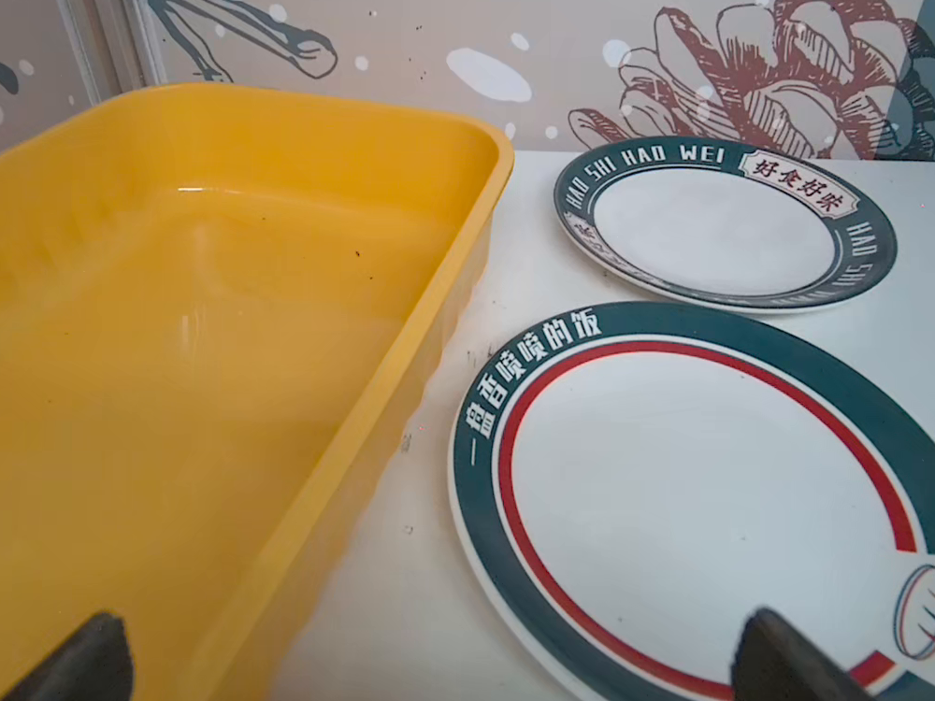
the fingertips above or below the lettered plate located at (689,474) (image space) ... below
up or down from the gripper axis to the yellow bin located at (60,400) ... down
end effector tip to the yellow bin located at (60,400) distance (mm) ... 244
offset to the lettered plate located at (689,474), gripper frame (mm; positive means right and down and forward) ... 104, 86, 125
